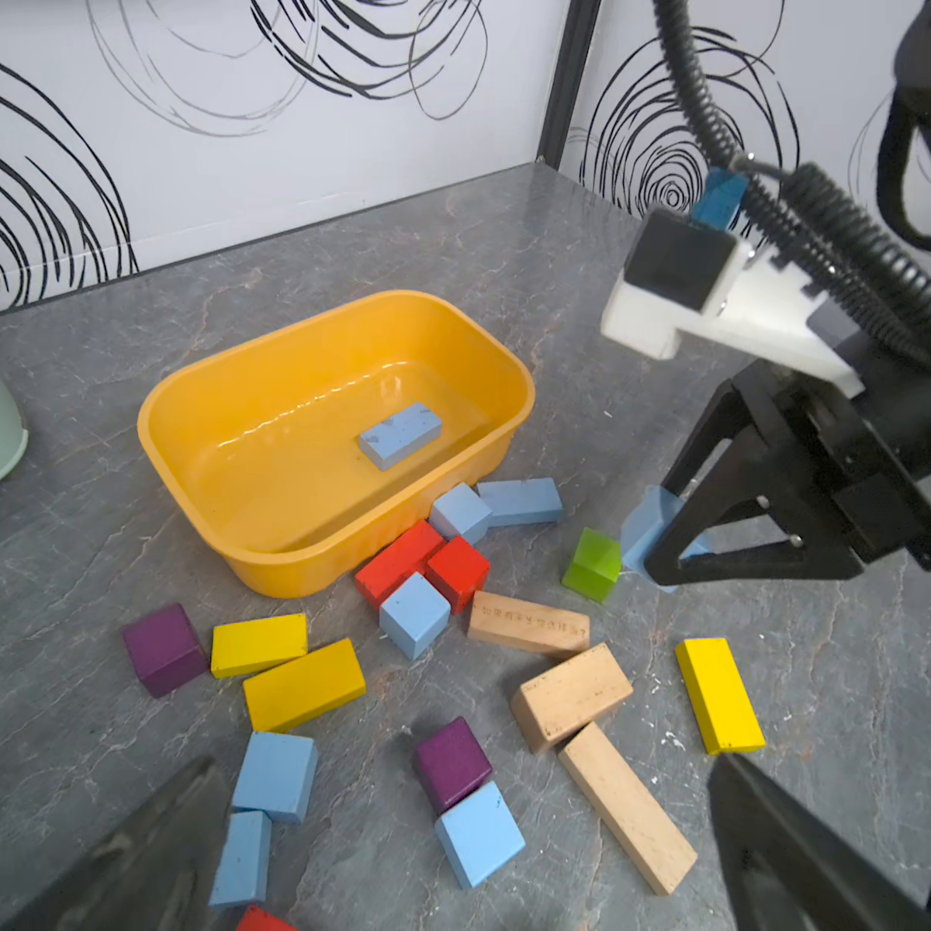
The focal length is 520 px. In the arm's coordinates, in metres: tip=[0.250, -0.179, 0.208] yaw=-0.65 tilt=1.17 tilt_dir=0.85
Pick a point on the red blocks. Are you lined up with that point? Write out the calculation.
Red blocks: at (458, 570)
Going straight down, the gripper lands at: (397, 868)
Gap right in the picture: about 0.025 m
Gap up in the picture: about 0.139 m
Picture right, in the arm's axes = (cos(yaw), sin(yaw)) = (cos(-0.65), sin(-0.65)) = (0.796, -0.605)
Picture up, in the arm's axes = (-sin(yaw), cos(yaw)) = (0.605, 0.796)
Move = gap right * picture right + gap up * picture up = 0.025 * (0.796, -0.605) + 0.139 * (0.605, 0.796) = (0.104, 0.096) m
Target = tip + move = (0.250, -0.179) + (0.104, 0.096) = (0.354, -0.083) m
Length of the move = sqrt(0.104^2 + 0.096^2) = 0.142 m
Lined up (within 0.02 m)? 0.142 >= 0.02, so no
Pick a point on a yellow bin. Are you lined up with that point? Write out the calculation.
Yellow bin: at (178, 402)
Going straight down, the gripper lands at: (397, 868)
Gap right in the picture: about -0.163 m
Gap up in the picture: about 0.226 m
Picture right, in the arm's axes = (cos(yaw), sin(yaw)) = (cos(-0.65), sin(-0.65)) = (0.796, -0.605)
Picture up, in the arm's axes = (-sin(yaw), cos(yaw)) = (0.605, 0.796)
Move = gap right * picture right + gap up * picture up = -0.163 * (0.796, -0.605) + 0.226 * (0.605, 0.796) = (0.007, 0.279) m
Target = tip + move = (0.250, -0.179) + (0.007, 0.279) = (0.257, 0.100) m
Length of the move = sqrt(0.007^2 + 0.279^2) = 0.279 m
Lined up (within 0.02 m)? 0.279 >= 0.02, so no
